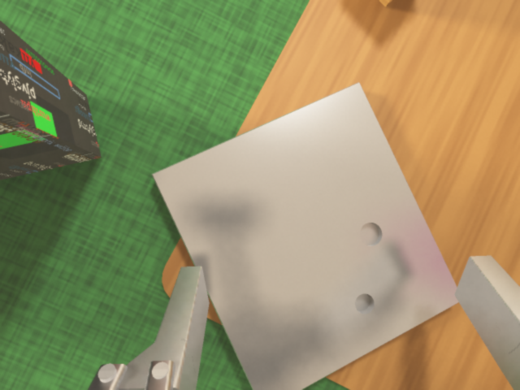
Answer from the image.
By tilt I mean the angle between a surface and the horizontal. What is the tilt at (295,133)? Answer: 0°
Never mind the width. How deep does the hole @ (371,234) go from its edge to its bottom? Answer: 0.4 cm
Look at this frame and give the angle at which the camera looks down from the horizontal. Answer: 83°
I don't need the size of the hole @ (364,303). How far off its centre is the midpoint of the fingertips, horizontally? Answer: 2.7 cm
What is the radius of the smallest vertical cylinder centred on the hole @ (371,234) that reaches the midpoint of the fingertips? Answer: 3.1 cm
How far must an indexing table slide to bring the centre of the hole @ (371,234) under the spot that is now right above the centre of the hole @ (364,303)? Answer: 3.3 cm
